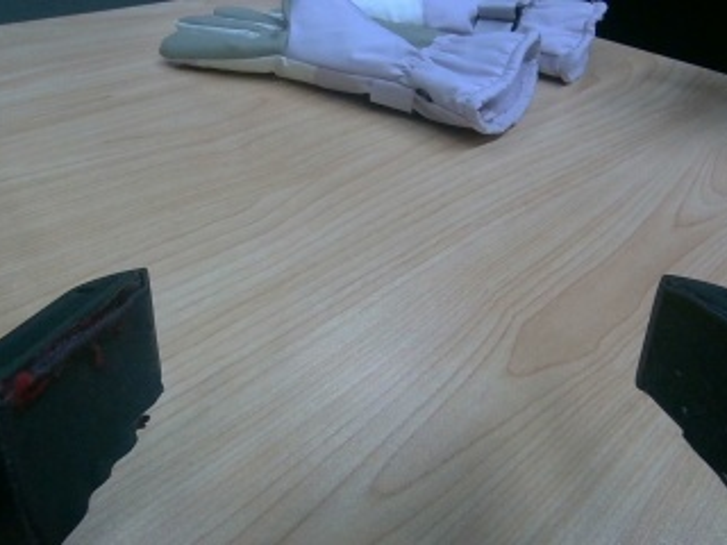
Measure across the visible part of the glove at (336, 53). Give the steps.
Physical size ~ 24.0 cm
Edges: (177, 27), (533, 87)
Size in pixels = sqrt((533 - 177)**2 + (87 - 27)**2) = 361 px
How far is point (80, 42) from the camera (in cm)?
37.4
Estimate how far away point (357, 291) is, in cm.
18.1
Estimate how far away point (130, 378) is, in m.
0.08
